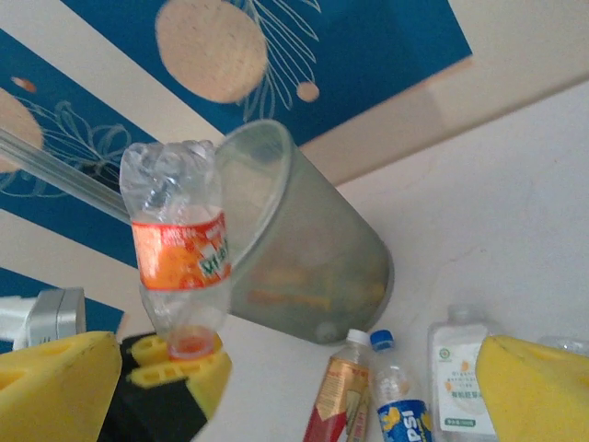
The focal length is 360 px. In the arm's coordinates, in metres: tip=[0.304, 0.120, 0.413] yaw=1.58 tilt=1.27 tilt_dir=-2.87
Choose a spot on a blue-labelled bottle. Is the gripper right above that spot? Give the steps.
Blue-labelled bottle: at (403, 416)
Going straight down, the gripper lands: below the image
Gap right in the image ≈ -0.133 m
Gap up in the image ≈ 0.059 m
Image right, in the arm's axes = (cos(yaw), sin(yaw)) = (cos(1.58), sin(1.58)) = (-0.009, 1.000)
Image up, in the arm's axes = (-sin(yaw), cos(yaw)) = (-1.000, -0.009)
Move = gap right · image right + gap up · image up = -0.133 · (-0.009, 1.000) + 0.059 · (-1.000, -0.009) = (-0.058, -0.134) m
New position = tip + move = (0.304, 0.120) + (-0.058, -0.134) = (0.246, -0.014) m
Length of the move = √((-0.058)² + (-0.134)²) = 0.146 m
Lined up (within 0.02 m)? 0.146 ≥ 0.02, so no
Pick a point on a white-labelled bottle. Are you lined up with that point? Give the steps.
White-labelled bottle: at (461, 419)
Going straight down, the gripper lands: below the image
Gap right in the image ≈ -0.073 m
Gap up in the image ≈ 0.050 m
Image right, in the arm's axes = (cos(yaw), sin(yaw)) = (cos(1.58), sin(1.58)) = (-0.009, 1.000)
Image up, in the arm's axes = (-sin(yaw), cos(yaw)) = (-1.000, -0.009)
Move = gap right · image right + gap up · image up = -0.073 · (-0.009, 1.000) + 0.050 · (-1.000, -0.009) = (-0.049, -0.073) m
New position = tip + move = (0.304, 0.120) + (-0.049, -0.073) = (0.255, 0.047) m
Length of the move = √((-0.049)² + (-0.073)²) = 0.088 m
Lined up (within 0.02 m)? 0.088 ≥ 0.02, so no
